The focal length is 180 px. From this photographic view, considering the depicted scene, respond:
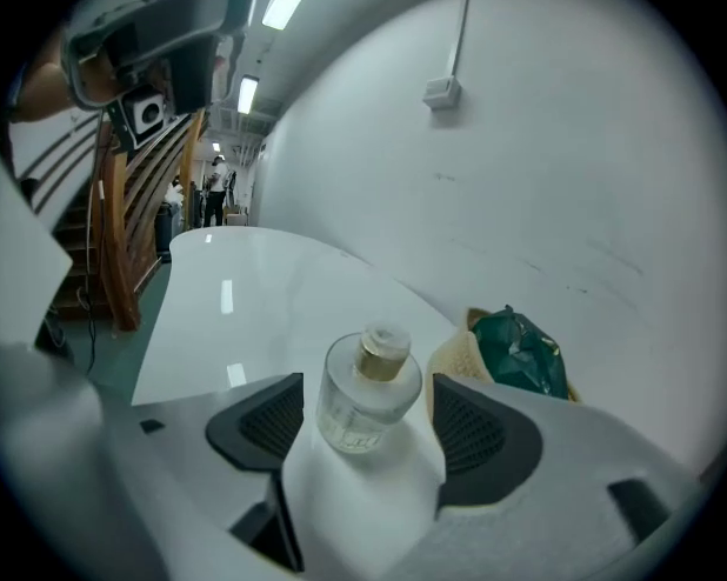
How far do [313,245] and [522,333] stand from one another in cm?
68.2

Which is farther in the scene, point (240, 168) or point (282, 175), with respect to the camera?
point (240, 168)

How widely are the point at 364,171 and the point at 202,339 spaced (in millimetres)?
724

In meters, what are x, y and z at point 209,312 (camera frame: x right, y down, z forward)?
(-0.239, 0.034, 0.225)

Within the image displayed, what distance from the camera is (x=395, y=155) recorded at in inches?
19.76

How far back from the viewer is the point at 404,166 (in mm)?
482

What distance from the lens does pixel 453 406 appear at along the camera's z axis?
0.207 feet

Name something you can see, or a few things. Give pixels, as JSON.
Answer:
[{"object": "small container", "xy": [368, 392]}]

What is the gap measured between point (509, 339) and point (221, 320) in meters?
0.37

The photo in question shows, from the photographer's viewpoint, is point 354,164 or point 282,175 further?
point 282,175

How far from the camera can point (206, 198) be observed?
281.9 centimetres

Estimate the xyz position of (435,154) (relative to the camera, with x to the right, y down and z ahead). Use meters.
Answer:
(0.198, -0.371, 0.398)

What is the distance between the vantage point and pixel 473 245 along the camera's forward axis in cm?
35.9

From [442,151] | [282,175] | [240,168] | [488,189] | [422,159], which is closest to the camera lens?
[488,189]

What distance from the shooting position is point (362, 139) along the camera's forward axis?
619mm

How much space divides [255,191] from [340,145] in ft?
9.69

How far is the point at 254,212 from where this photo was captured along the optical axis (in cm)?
274.3

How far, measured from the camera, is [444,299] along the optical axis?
0.42 meters
